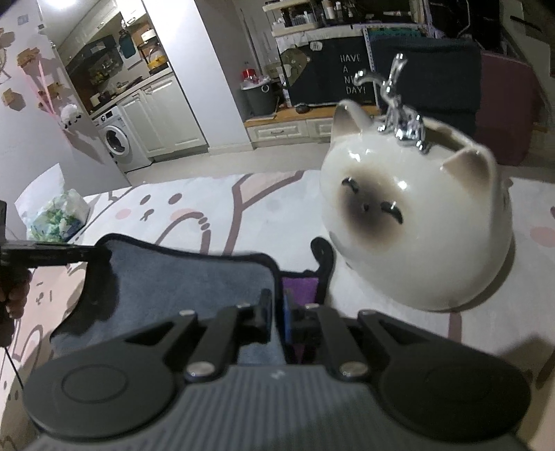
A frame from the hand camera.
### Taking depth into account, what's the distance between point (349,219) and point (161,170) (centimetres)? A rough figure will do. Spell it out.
two hundred sixty-one centimetres

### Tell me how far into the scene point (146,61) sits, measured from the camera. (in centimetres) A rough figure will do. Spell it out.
one hundred eighty-one centimetres

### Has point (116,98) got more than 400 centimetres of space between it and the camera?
no

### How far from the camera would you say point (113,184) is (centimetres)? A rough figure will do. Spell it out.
one hundred two centimetres

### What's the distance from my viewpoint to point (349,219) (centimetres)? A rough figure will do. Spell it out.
seventeen centimetres

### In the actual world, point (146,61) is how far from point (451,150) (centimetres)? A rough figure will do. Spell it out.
two hundred seventy centimetres

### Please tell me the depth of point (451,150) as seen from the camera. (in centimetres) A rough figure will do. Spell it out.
twelve centimetres

